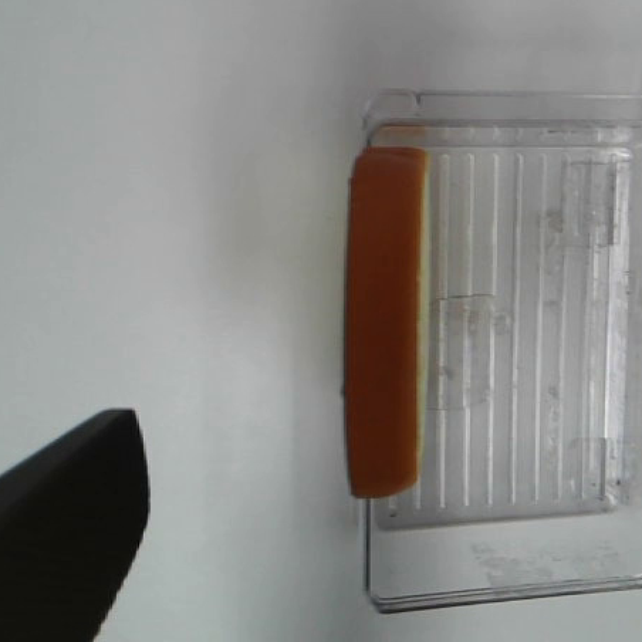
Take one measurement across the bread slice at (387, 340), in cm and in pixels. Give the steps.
Physical size ≈ 9.1 cm
Edges: (387, 148), (387, 494)
Size in pixels = 494 − 148 = 346 px
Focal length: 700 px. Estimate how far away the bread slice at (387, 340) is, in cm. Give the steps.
Distance = focal length × physical size / size in pixels = 700 × 9.1 / 346 = 18.4 cm
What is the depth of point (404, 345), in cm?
17.3
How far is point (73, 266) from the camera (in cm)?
29.1
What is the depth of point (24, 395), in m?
0.29
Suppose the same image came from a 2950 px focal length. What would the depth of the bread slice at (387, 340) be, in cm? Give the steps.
Distance = focal length × physical size / size in pixels = 2950 × 9.1 / 346 = 77.6 cm
